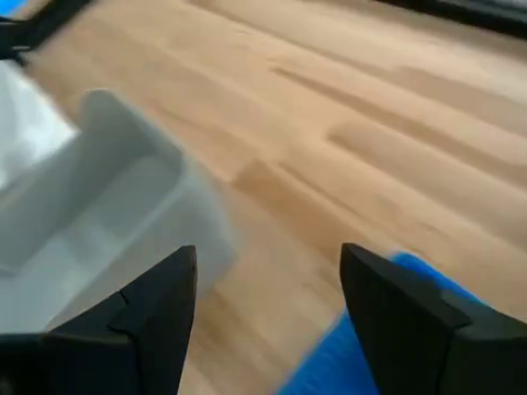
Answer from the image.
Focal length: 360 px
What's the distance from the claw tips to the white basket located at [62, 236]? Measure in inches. 11.2 inches.
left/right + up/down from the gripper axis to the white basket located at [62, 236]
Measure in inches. Left: 7.0 inches and down: 3.7 inches.
